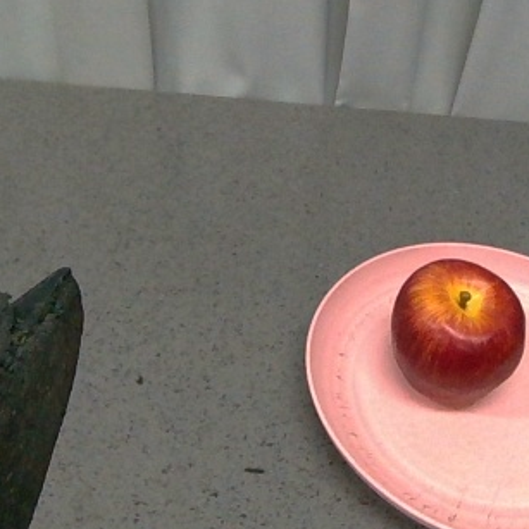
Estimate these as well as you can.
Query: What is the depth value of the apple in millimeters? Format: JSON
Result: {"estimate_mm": 394}
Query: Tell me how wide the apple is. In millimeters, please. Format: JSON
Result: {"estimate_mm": 77}
